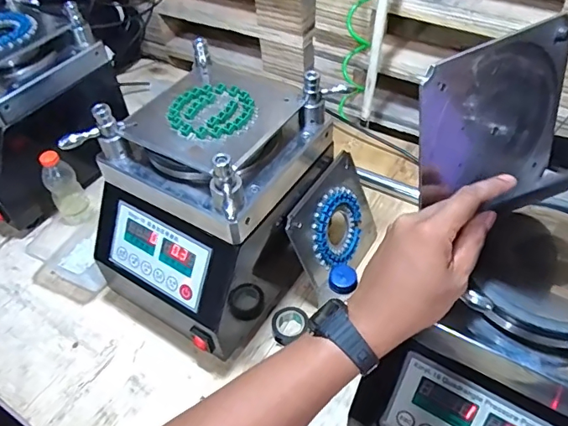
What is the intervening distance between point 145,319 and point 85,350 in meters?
0.092

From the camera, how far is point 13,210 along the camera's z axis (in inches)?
32.28

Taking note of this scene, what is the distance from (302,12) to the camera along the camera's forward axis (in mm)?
1033

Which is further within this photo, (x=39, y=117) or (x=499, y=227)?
(x=39, y=117)

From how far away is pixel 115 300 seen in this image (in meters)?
0.725

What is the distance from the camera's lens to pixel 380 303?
360 millimetres

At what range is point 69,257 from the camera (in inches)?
30.88

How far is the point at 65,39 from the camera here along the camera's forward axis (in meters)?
0.778

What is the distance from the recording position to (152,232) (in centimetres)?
59.2

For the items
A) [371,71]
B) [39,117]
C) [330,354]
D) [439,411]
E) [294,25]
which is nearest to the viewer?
[330,354]

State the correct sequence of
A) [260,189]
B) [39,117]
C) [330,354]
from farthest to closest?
[39,117]
[260,189]
[330,354]

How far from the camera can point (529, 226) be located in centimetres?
44.5

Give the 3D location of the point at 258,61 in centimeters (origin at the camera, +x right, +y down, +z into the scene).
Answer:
(-6.8, -40.8, 128.4)

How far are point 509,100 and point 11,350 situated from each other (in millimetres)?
704

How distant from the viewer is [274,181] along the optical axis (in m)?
0.557

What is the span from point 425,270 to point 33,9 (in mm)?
852

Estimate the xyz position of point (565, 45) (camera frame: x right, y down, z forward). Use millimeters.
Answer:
(252, -150, 428)

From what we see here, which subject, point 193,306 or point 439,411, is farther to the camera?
point 193,306

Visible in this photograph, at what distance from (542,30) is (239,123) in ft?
1.027

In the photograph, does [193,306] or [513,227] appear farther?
[193,306]

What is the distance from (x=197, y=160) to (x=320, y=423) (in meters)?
0.353

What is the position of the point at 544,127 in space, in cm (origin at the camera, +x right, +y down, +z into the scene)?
(26.0, -8.5, 47.5)

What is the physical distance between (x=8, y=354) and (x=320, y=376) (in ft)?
1.739
